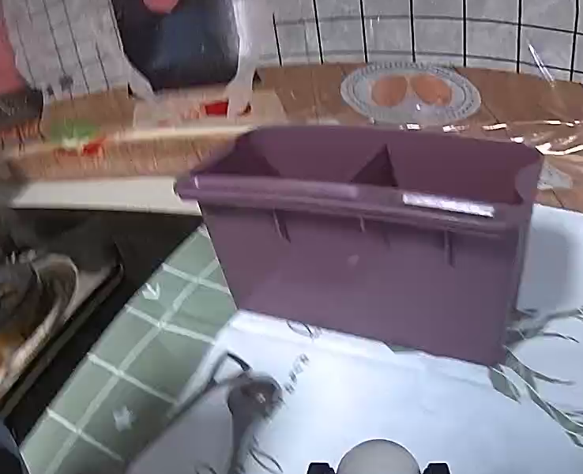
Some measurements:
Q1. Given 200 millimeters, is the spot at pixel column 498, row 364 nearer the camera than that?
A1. no

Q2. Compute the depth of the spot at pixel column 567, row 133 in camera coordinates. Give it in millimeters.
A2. 326 millimeters

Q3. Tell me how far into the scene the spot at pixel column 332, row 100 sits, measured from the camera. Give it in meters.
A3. 0.423 meters

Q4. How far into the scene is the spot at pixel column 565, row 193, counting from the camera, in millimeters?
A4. 343 millimeters

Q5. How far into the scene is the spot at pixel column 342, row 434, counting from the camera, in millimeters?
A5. 234 millimeters

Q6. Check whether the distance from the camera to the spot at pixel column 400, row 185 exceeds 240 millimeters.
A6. yes

